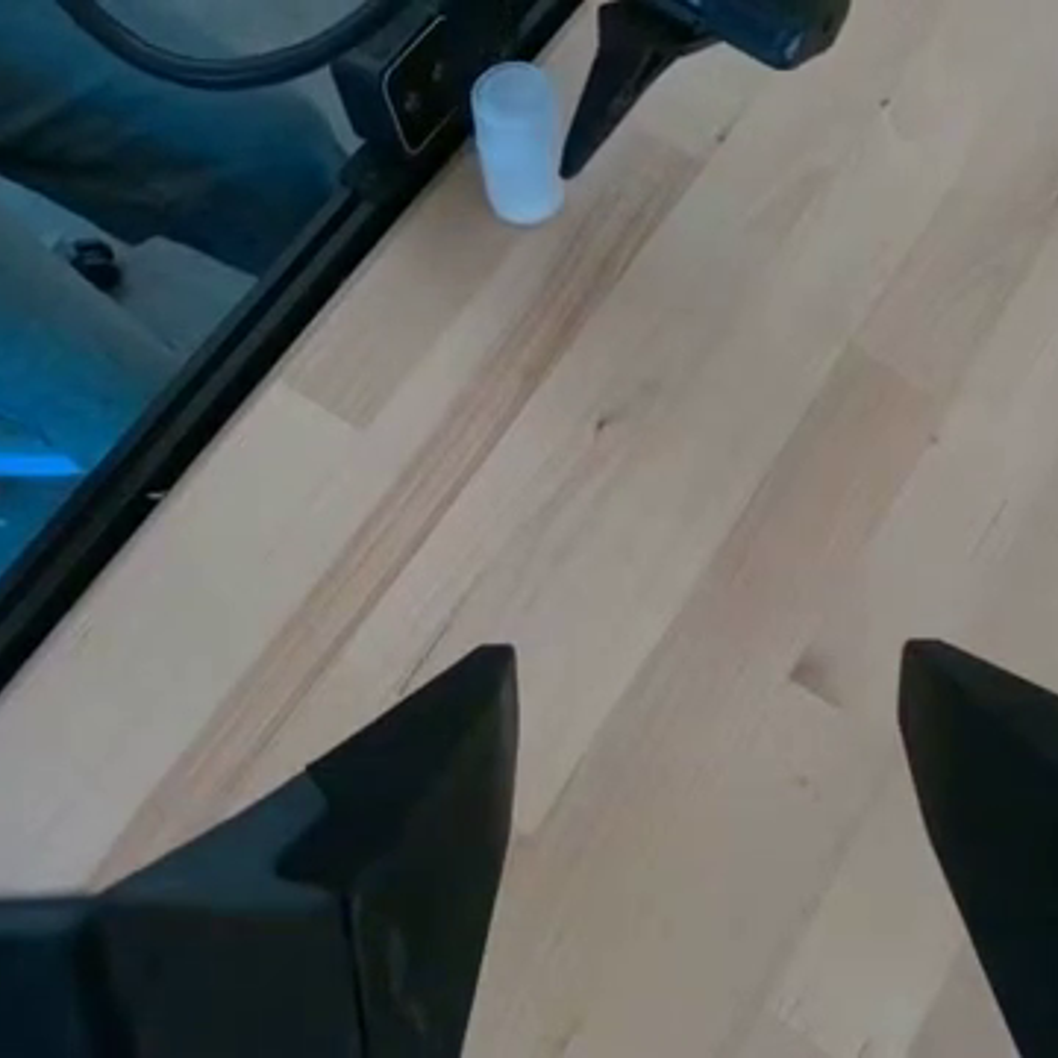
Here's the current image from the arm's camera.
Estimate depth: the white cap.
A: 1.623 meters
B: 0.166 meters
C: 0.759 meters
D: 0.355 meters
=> D
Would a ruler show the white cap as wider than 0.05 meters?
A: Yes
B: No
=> B
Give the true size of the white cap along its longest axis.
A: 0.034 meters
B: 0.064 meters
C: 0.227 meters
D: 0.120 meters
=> B
